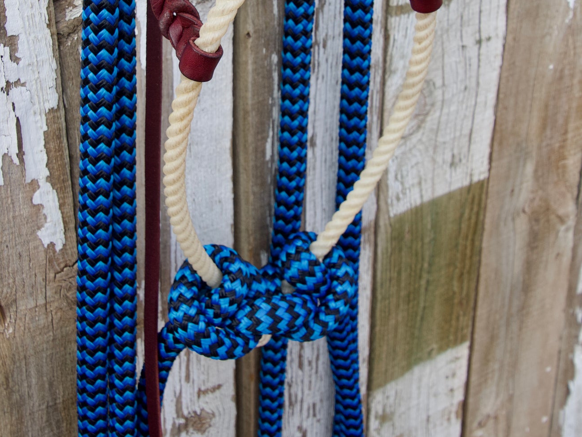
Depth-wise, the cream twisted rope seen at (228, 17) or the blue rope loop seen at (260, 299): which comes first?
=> cream twisted rope
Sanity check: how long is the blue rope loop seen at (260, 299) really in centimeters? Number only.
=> 12.1
